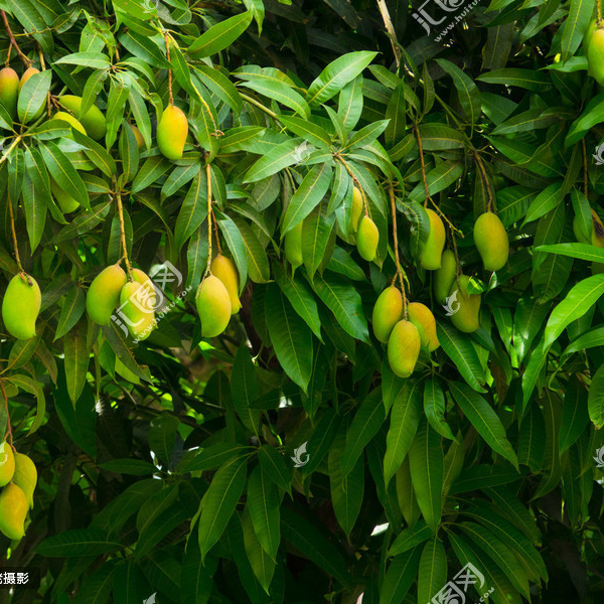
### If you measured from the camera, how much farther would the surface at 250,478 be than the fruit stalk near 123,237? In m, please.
0.42 m.

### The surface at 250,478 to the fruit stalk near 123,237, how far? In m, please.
0.59 m.

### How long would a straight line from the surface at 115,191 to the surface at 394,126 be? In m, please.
0.46 m.

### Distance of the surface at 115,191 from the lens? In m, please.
1.89 m.

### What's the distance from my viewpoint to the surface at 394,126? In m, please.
2.06 m.

